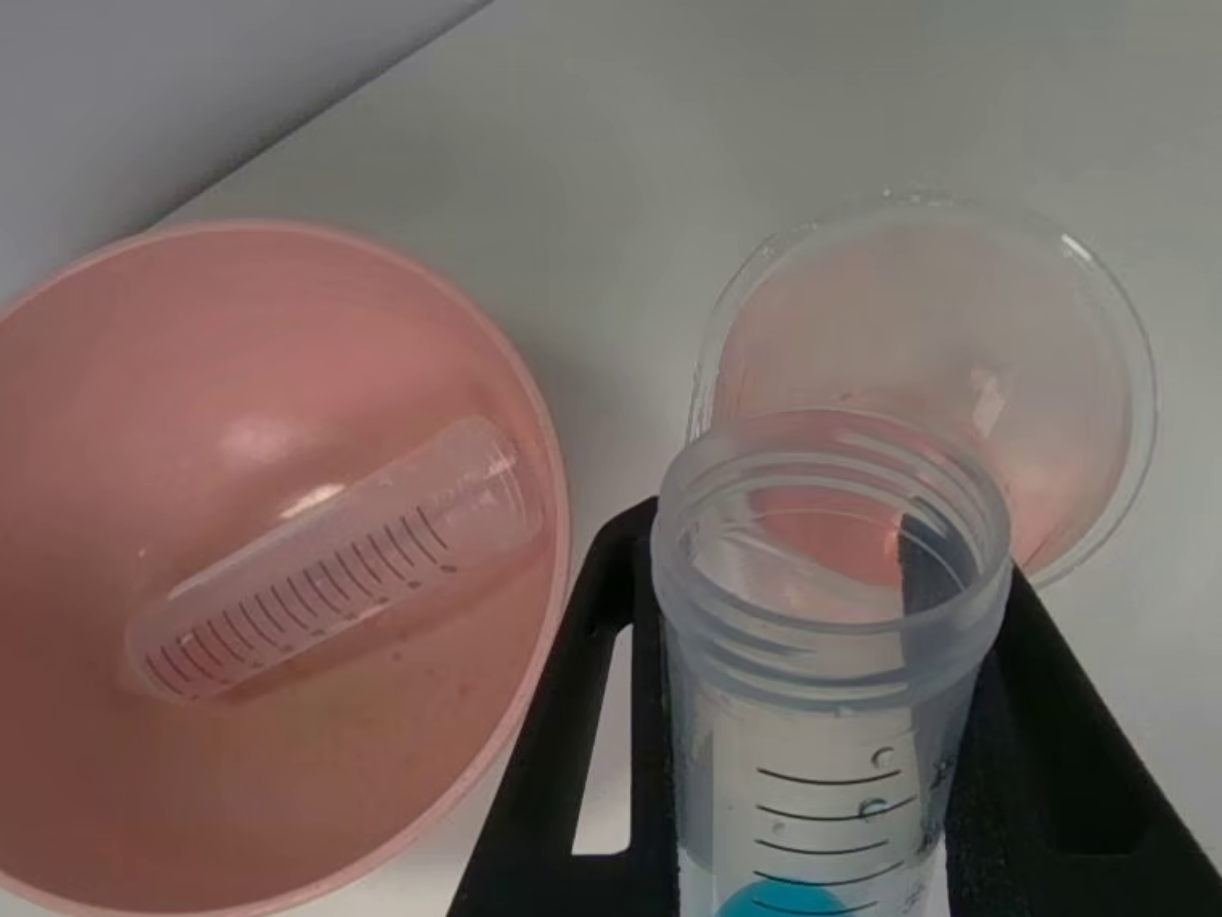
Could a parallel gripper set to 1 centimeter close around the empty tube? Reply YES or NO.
NO
